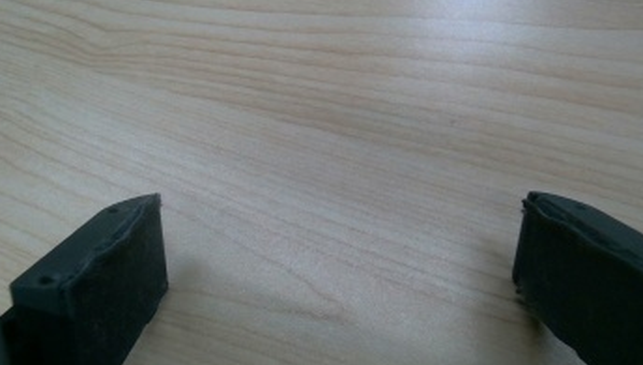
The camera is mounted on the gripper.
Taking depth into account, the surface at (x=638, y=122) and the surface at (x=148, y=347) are 164mm apart.
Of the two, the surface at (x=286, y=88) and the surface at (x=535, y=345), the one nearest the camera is the surface at (x=535, y=345).
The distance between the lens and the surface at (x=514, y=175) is 127mm.
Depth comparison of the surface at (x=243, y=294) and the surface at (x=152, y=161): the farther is the surface at (x=152, y=161).
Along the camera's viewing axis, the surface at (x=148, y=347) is 103mm out.
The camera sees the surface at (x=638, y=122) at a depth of 136mm.
